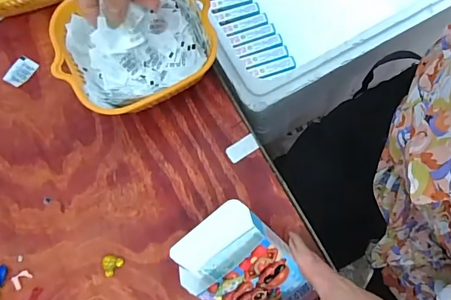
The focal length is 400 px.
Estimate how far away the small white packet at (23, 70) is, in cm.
43.0
